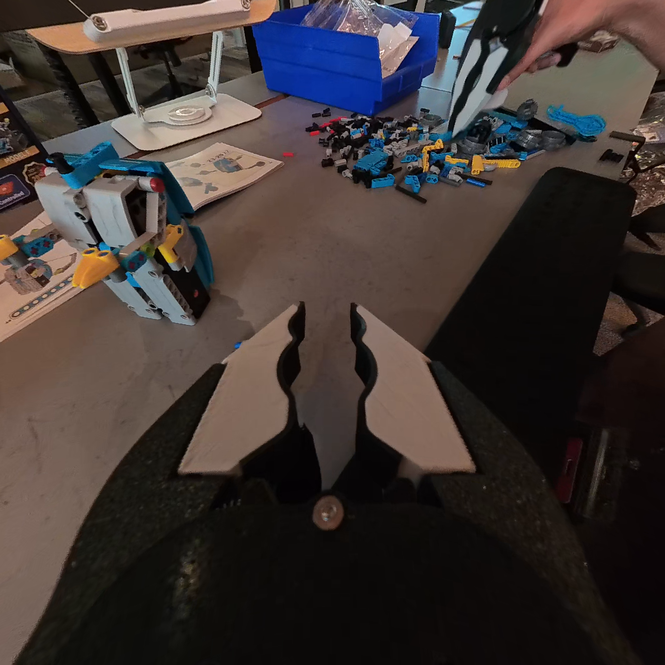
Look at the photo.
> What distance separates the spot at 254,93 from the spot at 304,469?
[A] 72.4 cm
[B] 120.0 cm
A
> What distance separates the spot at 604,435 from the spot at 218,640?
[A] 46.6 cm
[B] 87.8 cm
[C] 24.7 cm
C
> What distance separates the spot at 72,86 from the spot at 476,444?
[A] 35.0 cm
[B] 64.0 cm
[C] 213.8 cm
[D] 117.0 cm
C
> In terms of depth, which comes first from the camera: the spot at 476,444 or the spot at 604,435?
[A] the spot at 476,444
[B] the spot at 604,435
A
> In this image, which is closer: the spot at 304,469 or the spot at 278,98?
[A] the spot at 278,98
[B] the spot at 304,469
B
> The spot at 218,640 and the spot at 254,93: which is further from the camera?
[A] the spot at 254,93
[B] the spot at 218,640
A
